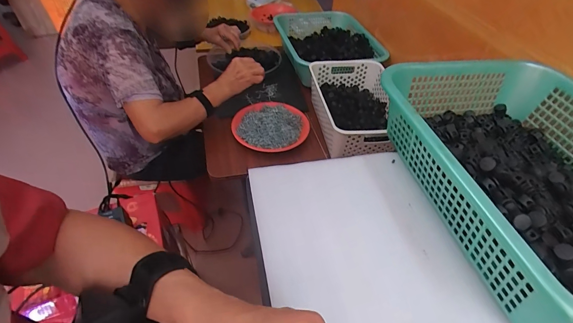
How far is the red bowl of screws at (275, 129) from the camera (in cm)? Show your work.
Edge pixels: (231, 127), (310, 127)
Actual size: about 20.5 cm
Apparent size = 310 - 231 = 79 px
Focal length: about 320 px
Distance from the camera = focal length * actual size / apparent size = 320 * 20.5 / 79 = 83.0 cm
